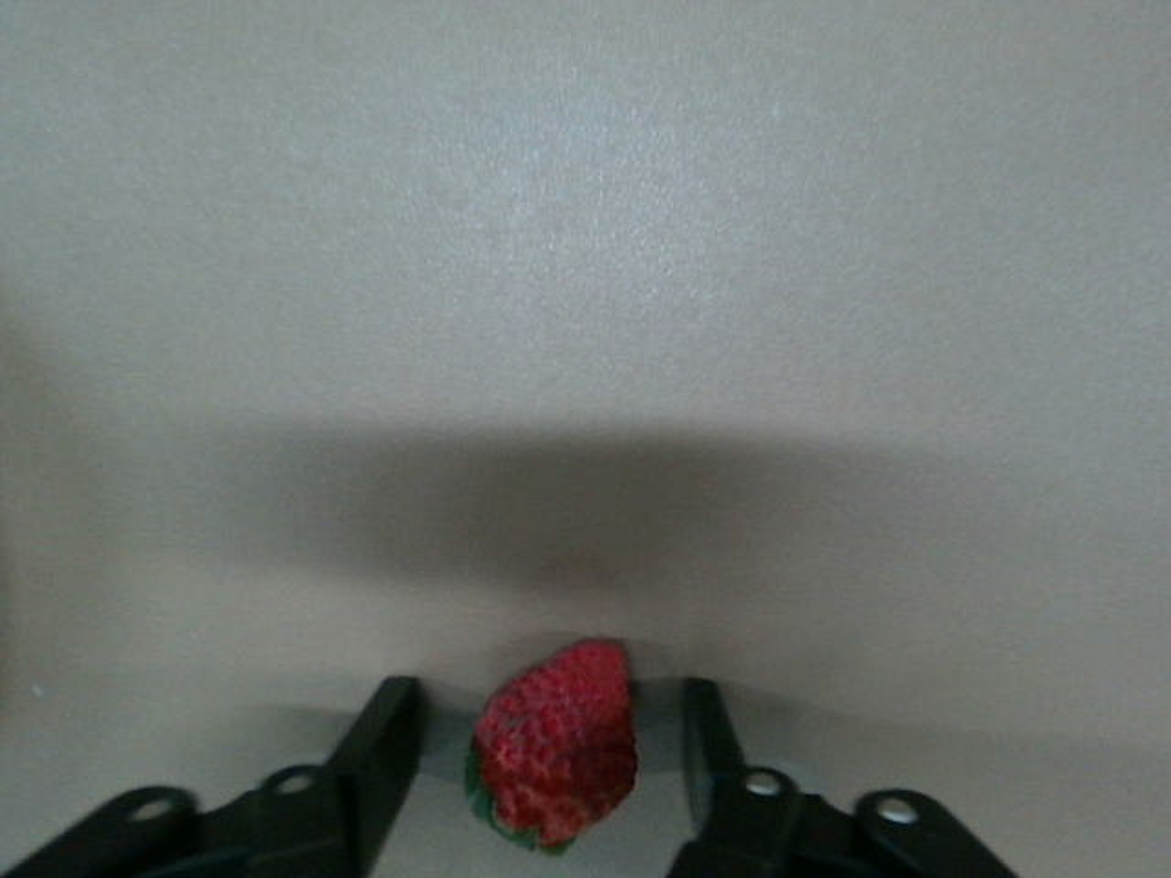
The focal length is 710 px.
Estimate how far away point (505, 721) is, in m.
0.134
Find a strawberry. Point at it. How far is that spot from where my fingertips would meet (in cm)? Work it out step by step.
Where the fingertips would meet: at (546, 715), depth: about 16.4 cm
Strawberry: at (558, 765), depth: about 12.9 cm
Ahead = object depth - fingertip depth = 12.9 - 16.4 = -3.5 cm
Right of the fingertips: about 0.4 cm
Down from the fingertips: about -0.4 cm
Total distance = sqrt(ahead^2 + right^2 + down^2) = sqrt((-3.5)^2 + 0.4^2 + (-0.4)^2) = 3.5 cm
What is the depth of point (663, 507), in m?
0.143
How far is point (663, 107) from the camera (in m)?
0.133
